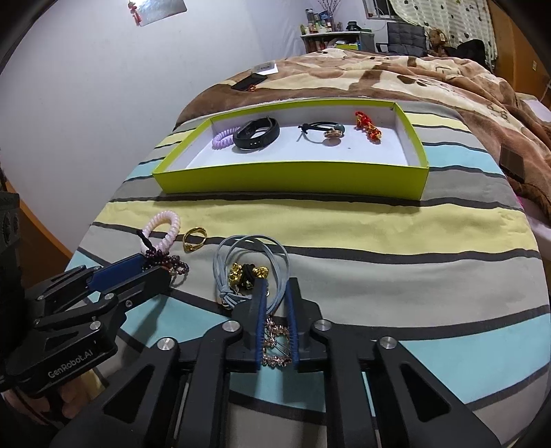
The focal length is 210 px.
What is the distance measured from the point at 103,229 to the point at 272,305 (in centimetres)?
28.1

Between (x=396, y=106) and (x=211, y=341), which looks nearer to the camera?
(x=211, y=341)

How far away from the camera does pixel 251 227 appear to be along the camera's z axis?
16.4 centimetres

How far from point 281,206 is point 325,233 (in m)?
0.04

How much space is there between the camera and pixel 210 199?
201mm

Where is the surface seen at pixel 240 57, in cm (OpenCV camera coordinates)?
(-28.8, -151.1, 136.0)

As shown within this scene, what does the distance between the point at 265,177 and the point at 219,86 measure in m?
0.81

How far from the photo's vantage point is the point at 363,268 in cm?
12.2

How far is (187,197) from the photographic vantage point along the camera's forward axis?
0.22m

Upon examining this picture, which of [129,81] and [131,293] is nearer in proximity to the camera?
[131,293]

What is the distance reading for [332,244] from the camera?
0.454 ft

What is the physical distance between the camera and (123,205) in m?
0.26

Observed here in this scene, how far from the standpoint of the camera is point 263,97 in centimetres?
57.3

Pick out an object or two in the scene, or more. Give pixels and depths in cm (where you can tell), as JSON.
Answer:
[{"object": "gold ring", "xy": [195, 238]}, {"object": "lime-green tray", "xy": [293, 181], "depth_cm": 16.7}, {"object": "rhinestone hair clip", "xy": [276, 339], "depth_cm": 10.9}]

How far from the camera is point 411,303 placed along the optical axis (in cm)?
9.9

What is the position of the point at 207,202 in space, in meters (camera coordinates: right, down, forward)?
(-0.066, -0.028, 0.200)

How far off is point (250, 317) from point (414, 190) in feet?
0.47

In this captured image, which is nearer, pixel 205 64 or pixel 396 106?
pixel 396 106
